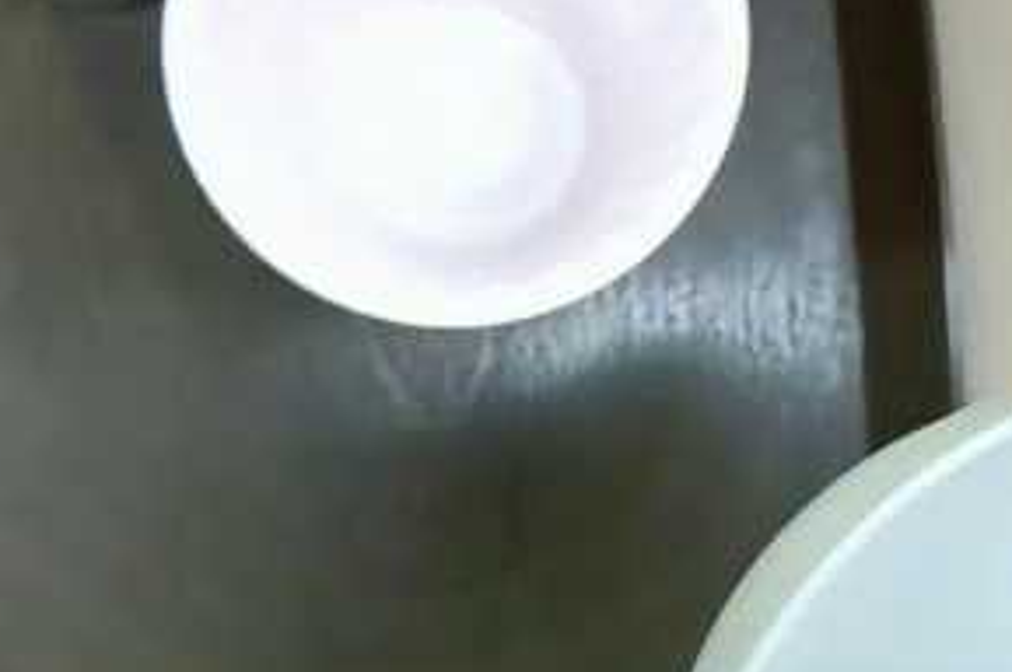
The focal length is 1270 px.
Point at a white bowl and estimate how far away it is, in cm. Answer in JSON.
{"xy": [453, 19], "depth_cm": 30.9}
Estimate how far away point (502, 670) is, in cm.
33.0
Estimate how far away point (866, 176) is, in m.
0.33
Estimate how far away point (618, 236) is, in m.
0.22
